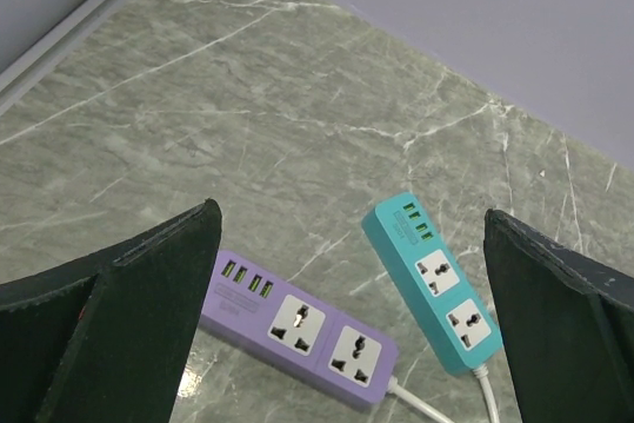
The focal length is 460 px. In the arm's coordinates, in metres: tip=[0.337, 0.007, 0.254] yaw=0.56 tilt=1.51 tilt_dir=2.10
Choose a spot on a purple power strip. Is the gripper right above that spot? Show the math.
Purple power strip: at (248, 303)
Going straight down, the gripper lands at: (223, 363)
Gap right in the picture ≈ 0.006 m
Gap up in the picture ≈ 0.035 m
Picture right, in the arm's axes = (cos(yaw), sin(yaw)) = (cos(0.56), sin(0.56)) = (0.847, 0.531)
Picture up, in the arm's axes = (-sin(yaw), cos(yaw)) = (-0.531, 0.847)
Move = gap right · picture right + gap up · picture up = 0.006 · (0.847, 0.531) + 0.035 · (-0.531, 0.847) = (-0.014, 0.033) m
Target = tip + move = (0.337, 0.007) + (-0.014, 0.033) = (0.323, 0.040) m
Length of the move = √((-0.014)² + 0.033²) = 0.036 m
Lined up (within 0.02 m)? 0.036 ≥ 0.02, so no
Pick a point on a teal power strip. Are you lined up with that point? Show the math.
Teal power strip: at (449, 312)
Going straight down, the gripper lands at: (223, 363)
Gap right in the picture ≈ 0.173 m
Gap up in the picture ≈ 0.051 m
Picture right, in the arm's axes = (cos(yaw), sin(yaw)) = (cos(0.56), sin(0.56)) = (0.847, 0.531)
Picture up, in the arm's axes = (-sin(yaw), cos(yaw)) = (-0.531, 0.847)
Move = gap right · picture right + gap up · picture up = 0.173 · (0.847, 0.531) + 0.051 · (-0.531, 0.847) = (0.119, 0.135) m
Target = tip + move = (0.337, 0.007) + (0.119, 0.135) = (0.456, 0.142) m
Length of the move = √(0.119² + 0.135²) = 0.180 m
Lined up (within 0.02 m)? 0.180 ≥ 0.02, so no
